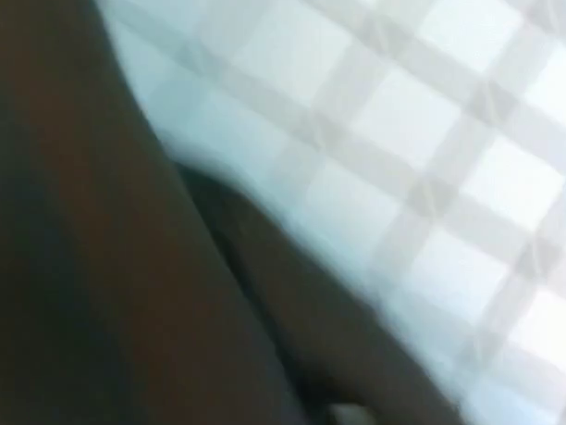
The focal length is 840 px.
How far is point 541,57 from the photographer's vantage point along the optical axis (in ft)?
0.909

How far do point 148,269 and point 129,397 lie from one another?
3.5cm

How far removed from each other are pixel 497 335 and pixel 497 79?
0.269 feet

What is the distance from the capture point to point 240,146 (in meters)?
0.255

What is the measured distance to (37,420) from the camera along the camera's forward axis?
21.2cm

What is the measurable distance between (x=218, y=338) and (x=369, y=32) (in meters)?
0.105

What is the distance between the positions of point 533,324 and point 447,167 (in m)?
0.061

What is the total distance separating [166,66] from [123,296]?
0.231 feet

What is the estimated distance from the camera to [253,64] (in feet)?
0.831

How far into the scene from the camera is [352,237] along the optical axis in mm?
264

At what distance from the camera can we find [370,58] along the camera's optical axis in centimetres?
26.2

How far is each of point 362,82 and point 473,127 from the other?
0.128 feet

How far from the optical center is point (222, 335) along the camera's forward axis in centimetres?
22.3

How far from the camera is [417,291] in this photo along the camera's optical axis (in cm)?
27.1

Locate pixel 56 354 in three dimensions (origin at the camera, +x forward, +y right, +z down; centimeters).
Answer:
(21.5, -5.9, 3.7)

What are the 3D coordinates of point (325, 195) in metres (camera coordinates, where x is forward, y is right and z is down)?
(0.262, 0.013, -0.005)

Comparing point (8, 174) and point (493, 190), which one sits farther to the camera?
point (493, 190)

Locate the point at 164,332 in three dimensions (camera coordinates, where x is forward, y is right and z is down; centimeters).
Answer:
(22.1, -3.2, 3.2)

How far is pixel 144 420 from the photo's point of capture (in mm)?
220
